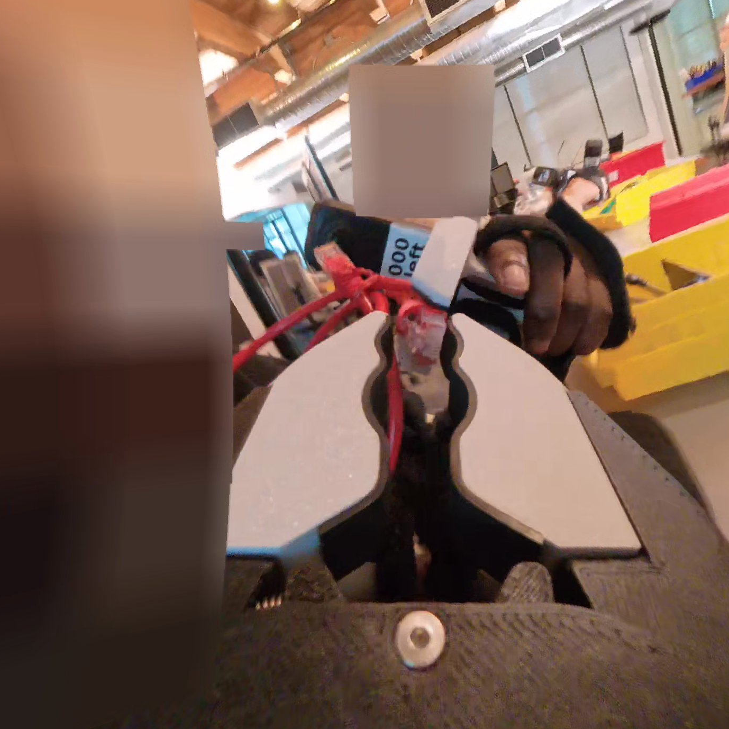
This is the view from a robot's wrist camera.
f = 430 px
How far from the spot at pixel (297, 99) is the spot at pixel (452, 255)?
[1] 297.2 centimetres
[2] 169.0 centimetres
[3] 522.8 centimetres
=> 3
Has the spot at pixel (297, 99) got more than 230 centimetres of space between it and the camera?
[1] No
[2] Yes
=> 2
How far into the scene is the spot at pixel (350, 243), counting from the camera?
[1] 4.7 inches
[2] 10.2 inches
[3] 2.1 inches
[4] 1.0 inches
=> 2
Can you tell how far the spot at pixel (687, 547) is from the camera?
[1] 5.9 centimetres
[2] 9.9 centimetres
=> 1
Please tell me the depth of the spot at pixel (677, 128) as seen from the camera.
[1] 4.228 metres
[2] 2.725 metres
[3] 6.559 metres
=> 1
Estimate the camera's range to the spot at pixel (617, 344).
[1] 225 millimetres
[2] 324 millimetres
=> 1
